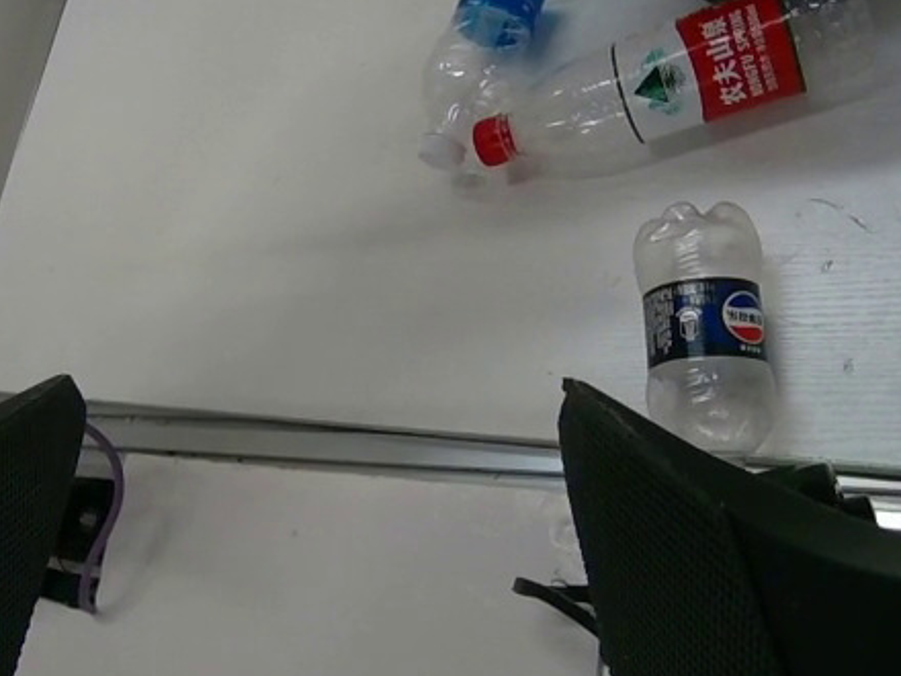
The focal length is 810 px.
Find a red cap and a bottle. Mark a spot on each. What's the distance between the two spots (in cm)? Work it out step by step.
Red cap: pixel (496, 144), depth ~ 52.4 cm
Bottle: pixel (695, 261), depth ~ 40.1 cm
Offset in the image plane ~ 11.4 cm
Depth offset = 52.4 - 40.1 = 12.3 cm
Total distance = sqrt(offset in the image plane**2 + depth offset**2) = sqrt(11.4**2 + 12.3**2) = 16.8 cm
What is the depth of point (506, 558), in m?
0.464
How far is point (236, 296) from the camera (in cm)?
67.1
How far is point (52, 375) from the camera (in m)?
0.788
